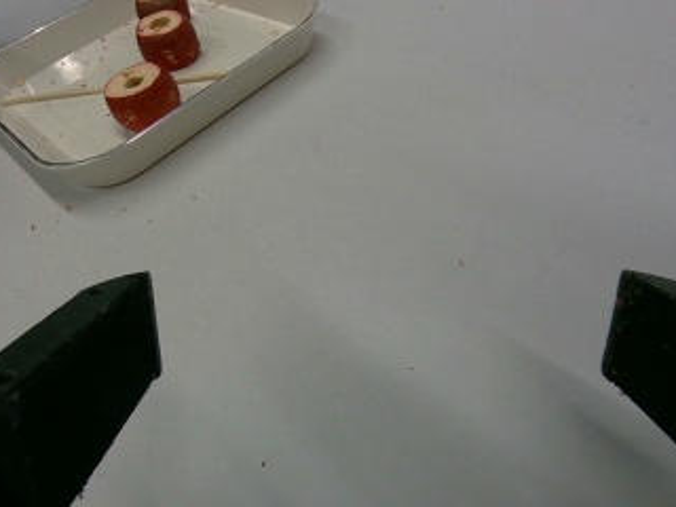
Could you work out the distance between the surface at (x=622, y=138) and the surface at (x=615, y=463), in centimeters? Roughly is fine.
Around 11 centimetres
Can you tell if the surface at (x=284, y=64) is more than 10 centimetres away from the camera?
Yes
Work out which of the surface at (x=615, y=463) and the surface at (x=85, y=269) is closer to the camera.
The surface at (x=615, y=463)
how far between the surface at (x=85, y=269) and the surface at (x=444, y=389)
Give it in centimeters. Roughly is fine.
Around 13 centimetres
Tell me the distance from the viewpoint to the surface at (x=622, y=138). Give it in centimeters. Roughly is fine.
Around 16 centimetres
